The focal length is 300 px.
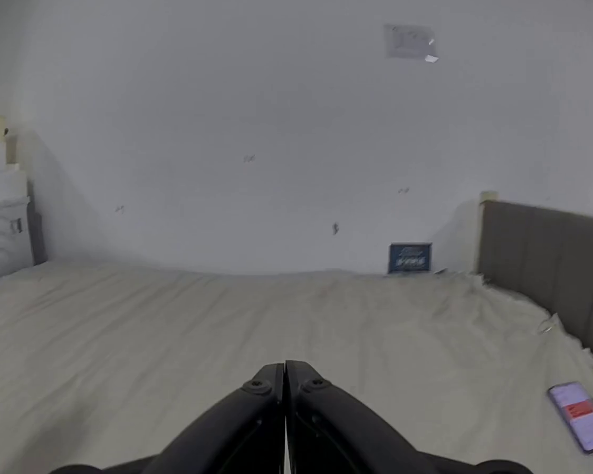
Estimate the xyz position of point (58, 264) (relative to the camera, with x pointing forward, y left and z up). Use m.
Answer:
(1.149, 1.152, -0.136)

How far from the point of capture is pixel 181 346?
23.56 inches

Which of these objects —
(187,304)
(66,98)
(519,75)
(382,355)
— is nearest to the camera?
(382,355)

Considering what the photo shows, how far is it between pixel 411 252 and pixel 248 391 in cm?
118.6

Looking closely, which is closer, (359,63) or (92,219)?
(359,63)

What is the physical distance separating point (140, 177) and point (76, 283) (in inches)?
21.32

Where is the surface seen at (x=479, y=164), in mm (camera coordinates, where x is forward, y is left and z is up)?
(1075, -760, 299)

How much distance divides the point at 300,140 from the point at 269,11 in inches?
23.75

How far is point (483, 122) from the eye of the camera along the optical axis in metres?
1.041

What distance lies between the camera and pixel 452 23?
97.0 cm

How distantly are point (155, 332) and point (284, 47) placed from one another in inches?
44.21

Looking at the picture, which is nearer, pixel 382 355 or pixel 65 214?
pixel 382 355

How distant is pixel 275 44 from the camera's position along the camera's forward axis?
1.060 m

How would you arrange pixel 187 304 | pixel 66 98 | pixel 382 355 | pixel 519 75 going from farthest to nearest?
pixel 66 98 → pixel 519 75 → pixel 187 304 → pixel 382 355

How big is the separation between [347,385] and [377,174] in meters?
0.848

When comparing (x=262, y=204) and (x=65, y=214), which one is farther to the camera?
(x=65, y=214)

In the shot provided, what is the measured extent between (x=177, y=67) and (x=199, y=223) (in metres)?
0.701

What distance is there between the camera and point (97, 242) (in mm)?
1284

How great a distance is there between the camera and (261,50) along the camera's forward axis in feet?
3.506

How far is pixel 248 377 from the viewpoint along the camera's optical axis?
19.95 inches

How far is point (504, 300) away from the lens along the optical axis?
722mm

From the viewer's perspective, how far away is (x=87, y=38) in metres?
1.096

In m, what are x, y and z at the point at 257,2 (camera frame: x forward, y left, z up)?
(1.025, 0.164, 1.011)
